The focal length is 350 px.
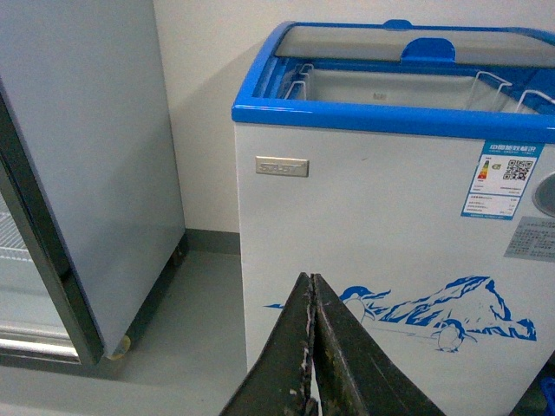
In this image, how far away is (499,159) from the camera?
15.84 inches

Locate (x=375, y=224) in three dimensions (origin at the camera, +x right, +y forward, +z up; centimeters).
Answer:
(13.3, 47.2, -1.6)

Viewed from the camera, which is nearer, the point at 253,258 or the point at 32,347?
the point at 253,258

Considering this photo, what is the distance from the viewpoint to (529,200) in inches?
16.65

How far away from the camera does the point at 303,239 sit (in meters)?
0.503

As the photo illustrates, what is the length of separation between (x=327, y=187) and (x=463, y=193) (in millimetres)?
169

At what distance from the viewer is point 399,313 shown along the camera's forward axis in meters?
0.552

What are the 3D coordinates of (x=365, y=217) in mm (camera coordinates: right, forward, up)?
(119, 468, -7)

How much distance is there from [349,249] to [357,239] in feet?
0.065

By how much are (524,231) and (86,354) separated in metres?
0.854

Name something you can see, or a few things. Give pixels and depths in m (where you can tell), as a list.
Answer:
- fridge (389, 260): 0.500 m
- tall grey-white cabinet (87, 173)

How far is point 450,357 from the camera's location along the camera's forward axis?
0.590 m

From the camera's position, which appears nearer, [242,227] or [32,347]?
[242,227]

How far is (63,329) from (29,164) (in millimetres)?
443

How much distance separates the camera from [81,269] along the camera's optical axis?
27.04 inches

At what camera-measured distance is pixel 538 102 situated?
559 millimetres

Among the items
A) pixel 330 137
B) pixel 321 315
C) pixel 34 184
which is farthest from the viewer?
pixel 34 184

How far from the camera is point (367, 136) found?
0.412 meters
